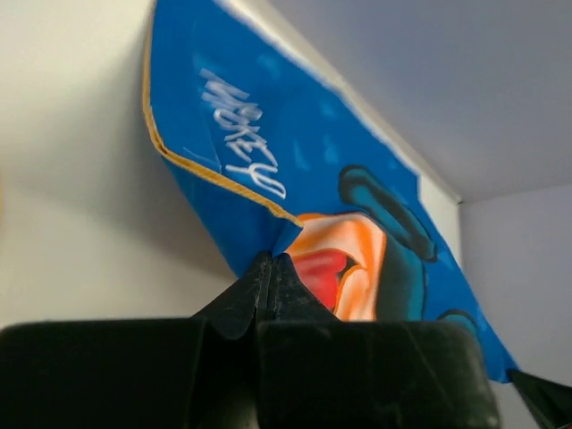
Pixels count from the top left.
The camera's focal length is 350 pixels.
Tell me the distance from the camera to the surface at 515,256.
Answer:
around 80.2cm
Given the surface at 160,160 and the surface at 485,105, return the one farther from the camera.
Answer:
the surface at 485,105
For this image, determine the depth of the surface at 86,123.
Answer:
around 28.1cm
